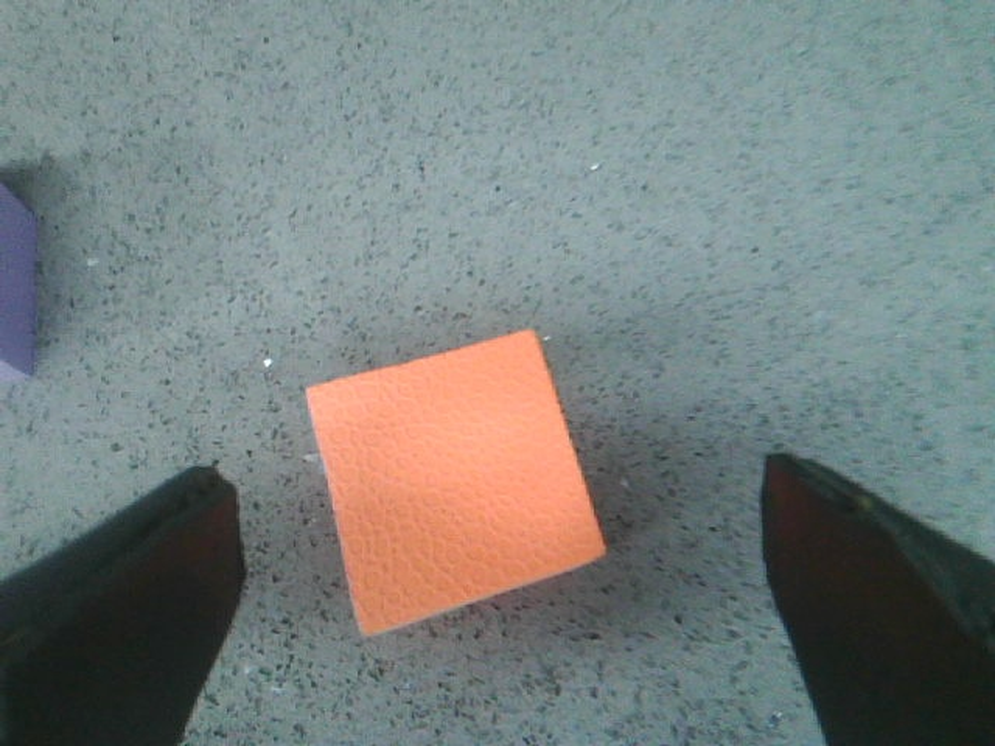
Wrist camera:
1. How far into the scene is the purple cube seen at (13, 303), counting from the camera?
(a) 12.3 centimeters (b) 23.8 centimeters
(b)
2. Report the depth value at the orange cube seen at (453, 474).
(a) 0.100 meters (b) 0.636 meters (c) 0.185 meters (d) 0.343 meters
(c)
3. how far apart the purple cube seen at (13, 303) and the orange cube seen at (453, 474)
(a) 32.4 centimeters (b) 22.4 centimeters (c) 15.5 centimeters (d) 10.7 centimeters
(c)
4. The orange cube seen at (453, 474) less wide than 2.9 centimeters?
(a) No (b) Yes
(a)
